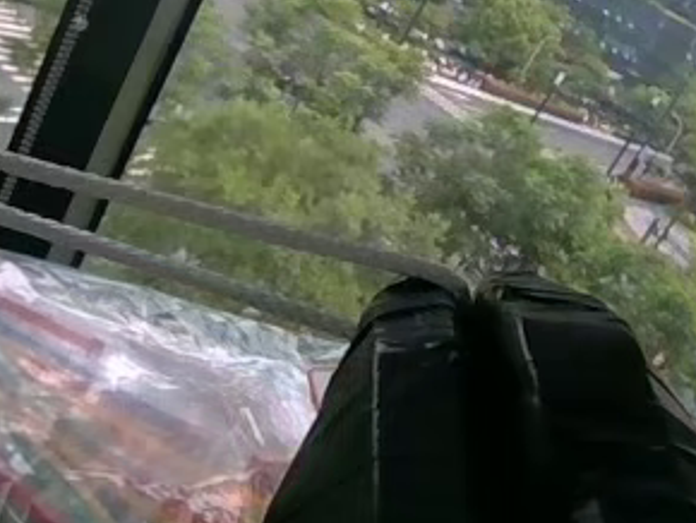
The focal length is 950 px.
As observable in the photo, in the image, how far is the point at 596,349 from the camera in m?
0.073

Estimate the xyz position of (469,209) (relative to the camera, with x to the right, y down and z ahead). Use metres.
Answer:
(0.099, -0.043, 0.773)

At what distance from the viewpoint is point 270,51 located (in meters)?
0.742

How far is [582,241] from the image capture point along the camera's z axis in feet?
2.520

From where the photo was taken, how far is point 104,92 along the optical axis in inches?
28.37

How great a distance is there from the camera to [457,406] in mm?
73

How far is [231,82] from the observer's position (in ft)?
2.478

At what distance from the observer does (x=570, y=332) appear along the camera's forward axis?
7.6 centimetres

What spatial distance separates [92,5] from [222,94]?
12.5 cm

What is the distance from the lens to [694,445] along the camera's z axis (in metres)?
0.067

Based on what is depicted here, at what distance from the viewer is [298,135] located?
2.516 feet

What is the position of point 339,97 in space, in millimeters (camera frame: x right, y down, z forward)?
(-6, -132, 752)

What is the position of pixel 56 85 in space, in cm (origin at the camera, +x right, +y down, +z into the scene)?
(-22.0, -13.3, 71.2)
